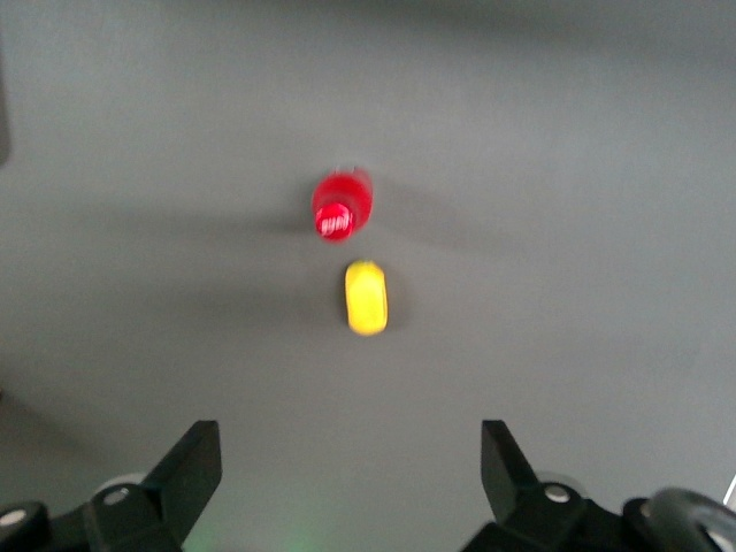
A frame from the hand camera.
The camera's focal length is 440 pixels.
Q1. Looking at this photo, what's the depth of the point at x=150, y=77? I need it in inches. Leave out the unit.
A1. 17.1

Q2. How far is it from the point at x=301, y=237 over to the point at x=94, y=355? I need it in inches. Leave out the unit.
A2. 11.6

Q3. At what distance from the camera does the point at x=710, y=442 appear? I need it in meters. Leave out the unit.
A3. 0.584

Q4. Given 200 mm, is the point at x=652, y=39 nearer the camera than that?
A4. nope

